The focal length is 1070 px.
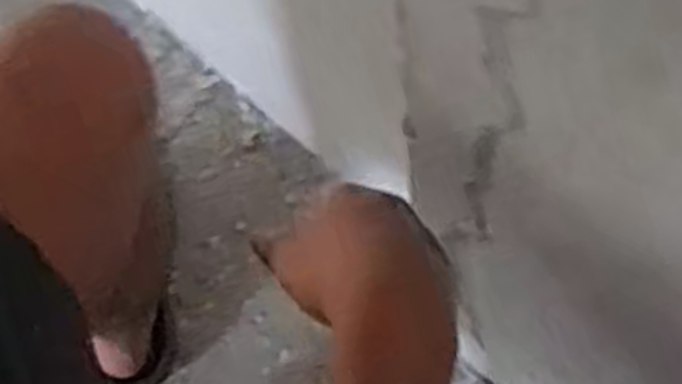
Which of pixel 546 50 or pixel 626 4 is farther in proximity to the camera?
pixel 546 50

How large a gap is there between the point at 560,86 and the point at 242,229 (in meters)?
0.689

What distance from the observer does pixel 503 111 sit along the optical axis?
0.564m

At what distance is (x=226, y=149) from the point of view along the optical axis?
46.23 inches

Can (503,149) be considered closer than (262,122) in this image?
Yes

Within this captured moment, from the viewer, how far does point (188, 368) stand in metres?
1.100

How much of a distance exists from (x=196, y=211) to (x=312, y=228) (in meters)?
0.637

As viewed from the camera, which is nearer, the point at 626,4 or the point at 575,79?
the point at 626,4

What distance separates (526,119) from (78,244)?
0.305 metres

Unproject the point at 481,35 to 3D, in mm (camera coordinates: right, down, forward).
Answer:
(67, -75, 507)

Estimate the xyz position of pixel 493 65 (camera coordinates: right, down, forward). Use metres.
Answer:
(0.075, -0.062, 0.518)

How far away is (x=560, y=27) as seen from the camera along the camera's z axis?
45.3cm

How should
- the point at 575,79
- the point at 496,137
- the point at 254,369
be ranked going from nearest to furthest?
the point at 575,79
the point at 496,137
the point at 254,369

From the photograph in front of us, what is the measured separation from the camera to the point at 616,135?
482 mm

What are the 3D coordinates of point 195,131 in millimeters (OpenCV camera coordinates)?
(-159, -67, 1186)

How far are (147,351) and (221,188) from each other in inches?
7.65

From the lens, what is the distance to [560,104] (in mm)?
504

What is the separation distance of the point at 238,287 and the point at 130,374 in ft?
0.459

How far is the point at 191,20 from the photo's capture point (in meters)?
1.434

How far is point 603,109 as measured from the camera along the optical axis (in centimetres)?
47.4

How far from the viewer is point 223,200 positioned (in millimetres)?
1160

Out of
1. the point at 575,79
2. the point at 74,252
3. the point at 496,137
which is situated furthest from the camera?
the point at 74,252

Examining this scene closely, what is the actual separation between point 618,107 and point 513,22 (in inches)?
2.46
